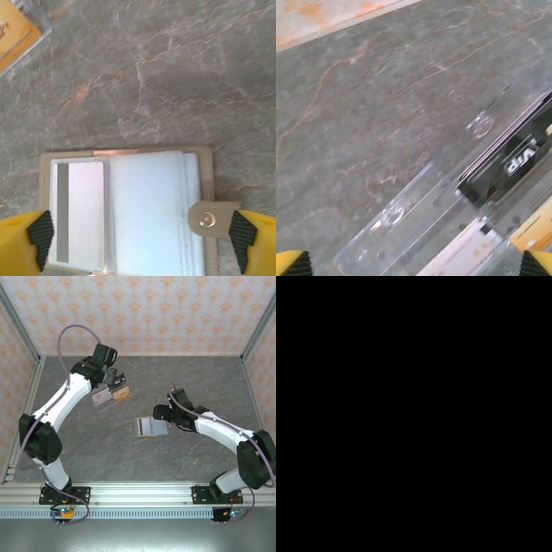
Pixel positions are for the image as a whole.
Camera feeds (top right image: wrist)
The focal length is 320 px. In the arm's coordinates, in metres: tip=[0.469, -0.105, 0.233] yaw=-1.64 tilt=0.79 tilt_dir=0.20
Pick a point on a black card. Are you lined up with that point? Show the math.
Black card: pixel (512, 160)
Spot straight below the gripper: (474, 253)
Gap right in the image ≈ 0.034 m
Gap up in the image ≈ 0.067 m
Image right, in the arm's axes = (cos(yaw), sin(yaw)) = (cos(-1.64), sin(-1.64)) = (-0.069, -0.998)
Image up, in the arm's axes = (-sin(yaw), cos(yaw)) = (0.998, -0.069)
Move = gap right × image right + gap up × image up = 0.034 × (-0.069, -0.998) + 0.067 × (0.998, -0.069) = (0.065, -0.039) m
New position = tip + move = (0.469, -0.105) + (0.065, -0.039) = (0.534, -0.144) m
Distance to move = √(0.065² + (-0.039)²) = 0.076 m
Lined up (within 0.02 m)? 0.076 ≥ 0.02, so no
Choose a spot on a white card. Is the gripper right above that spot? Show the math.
White card: pixel (447, 269)
Spot straight below the gripper: (474, 253)
Gap right in the image ≈ -0.020 m
Gap up in the image ≈ -0.010 m
Image right, in the arm's axes = (cos(yaw), sin(yaw)) = (cos(-1.64), sin(-1.64)) = (-0.069, -0.998)
Image up, in the arm's axes = (-sin(yaw), cos(yaw)) = (0.998, -0.069)
Move = gap right × image right + gap up × image up = -0.020 × (-0.069, -0.998) + (-0.010) × (0.998, -0.069) = (-0.009, 0.021) m
New position = tip + move = (0.469, -0.105) + (-0.009, 0.021) = (0.460, -0.084) m
Distance to move = √((-0.009)² + 0.021²) = 0.023 m
Lined up (within 0.02 m)? 0.023 ≥ 0.02, so no
